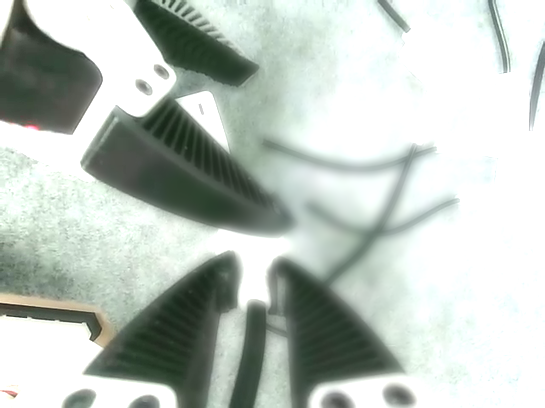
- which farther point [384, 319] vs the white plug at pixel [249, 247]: point [384, 319]
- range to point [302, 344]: 9.2cm
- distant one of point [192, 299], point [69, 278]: point [69, 278]
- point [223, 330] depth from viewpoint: 26.9cm
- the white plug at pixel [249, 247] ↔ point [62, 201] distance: 15.1cm
